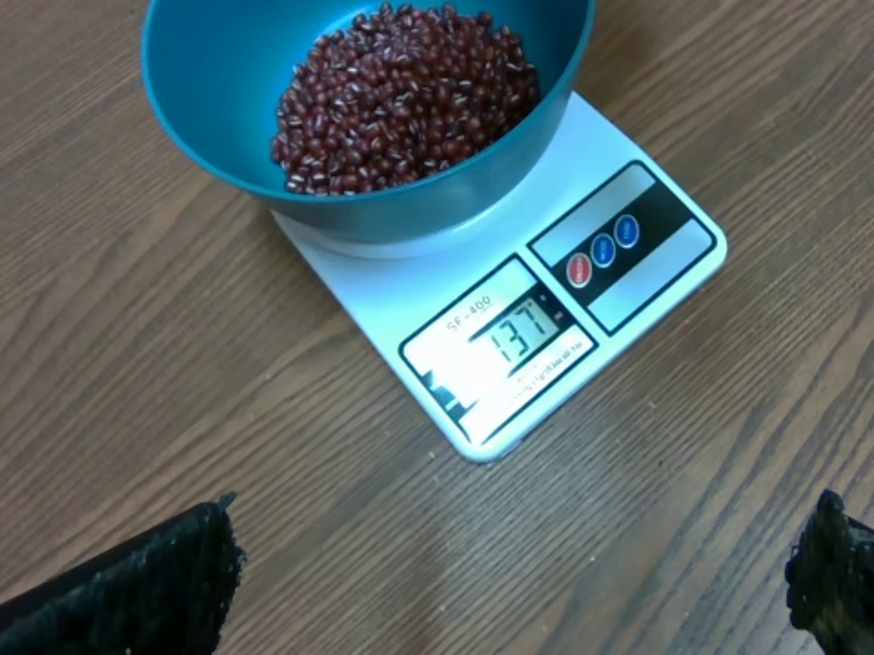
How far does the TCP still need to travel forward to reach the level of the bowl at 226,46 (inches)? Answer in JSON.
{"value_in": 8.2}

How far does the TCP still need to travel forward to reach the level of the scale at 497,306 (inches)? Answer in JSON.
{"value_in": 6.5}

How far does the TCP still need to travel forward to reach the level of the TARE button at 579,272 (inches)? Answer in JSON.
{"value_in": 6.9}

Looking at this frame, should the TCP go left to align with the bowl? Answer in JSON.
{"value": true}

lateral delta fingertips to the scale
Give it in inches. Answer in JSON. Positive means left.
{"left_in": 0.5}

